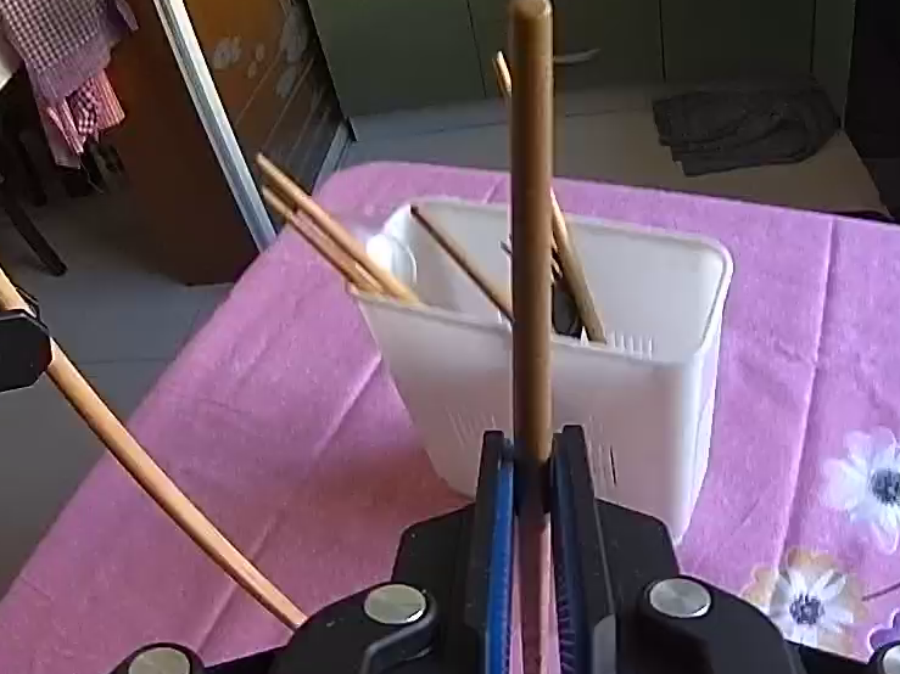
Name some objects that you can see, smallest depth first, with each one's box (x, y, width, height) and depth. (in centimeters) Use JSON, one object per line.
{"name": "white plastic container", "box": [358, 197, 375, 346], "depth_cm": 26.2}
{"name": "dark floor mat", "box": [653, 83, 186, 93], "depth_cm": 185.9}

